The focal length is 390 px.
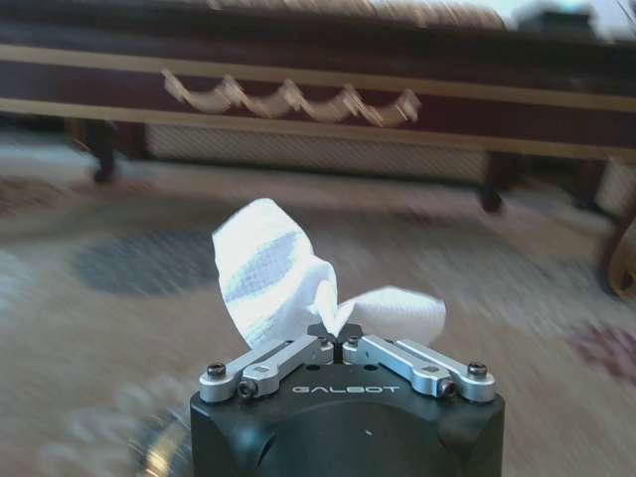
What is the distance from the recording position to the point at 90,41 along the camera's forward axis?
0.674 metres

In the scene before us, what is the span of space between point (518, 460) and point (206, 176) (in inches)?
60.59

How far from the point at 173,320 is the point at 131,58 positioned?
0.467m

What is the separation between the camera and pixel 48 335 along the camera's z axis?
0.576 meters

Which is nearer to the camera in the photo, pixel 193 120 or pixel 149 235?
pixel 193 120

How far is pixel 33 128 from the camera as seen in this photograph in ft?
8.388

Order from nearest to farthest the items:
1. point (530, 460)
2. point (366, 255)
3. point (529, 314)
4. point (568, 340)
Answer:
1. point (530, 460)
2. point (568, 340)
3. point (529, 314)
4. point (366, 255)

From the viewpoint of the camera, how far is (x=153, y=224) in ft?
3.513

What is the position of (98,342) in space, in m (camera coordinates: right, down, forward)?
(-0.317, 0.150, 0.571)

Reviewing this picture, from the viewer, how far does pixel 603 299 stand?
839 mm

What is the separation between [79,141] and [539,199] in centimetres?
229.5

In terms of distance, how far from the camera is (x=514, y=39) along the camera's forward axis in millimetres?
644

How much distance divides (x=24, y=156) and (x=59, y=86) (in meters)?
1.384

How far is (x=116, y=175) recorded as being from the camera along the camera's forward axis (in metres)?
1.527

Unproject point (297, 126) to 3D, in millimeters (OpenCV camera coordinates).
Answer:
(-30, -215, 729)

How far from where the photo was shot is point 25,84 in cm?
70.2

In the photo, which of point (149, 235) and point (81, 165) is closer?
point (149, 235)

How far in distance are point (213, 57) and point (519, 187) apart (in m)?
1.924

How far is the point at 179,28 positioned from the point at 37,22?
24.4 centimetres

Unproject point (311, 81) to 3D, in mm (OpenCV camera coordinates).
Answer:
(-4, -286, 697)

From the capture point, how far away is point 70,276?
75.2cm

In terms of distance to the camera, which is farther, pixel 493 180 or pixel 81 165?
pixel 81 165

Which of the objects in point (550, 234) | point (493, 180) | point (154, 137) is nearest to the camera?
point (550, 234)
